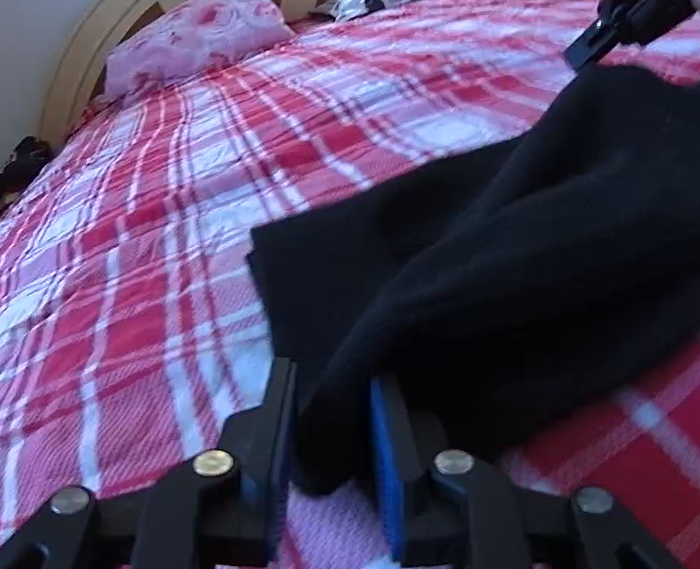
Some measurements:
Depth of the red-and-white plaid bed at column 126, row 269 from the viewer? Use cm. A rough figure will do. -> 26 centimetres
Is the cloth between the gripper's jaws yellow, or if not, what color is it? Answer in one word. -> Black
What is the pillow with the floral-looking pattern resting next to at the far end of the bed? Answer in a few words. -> The curved wooden headboard
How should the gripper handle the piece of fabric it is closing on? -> Pinch a fold of it firmly between the jaws and lift slowly so it doesn't slip or snag the bedding.
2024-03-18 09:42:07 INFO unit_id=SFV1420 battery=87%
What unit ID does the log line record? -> The log line records the unit ID SFV1420.
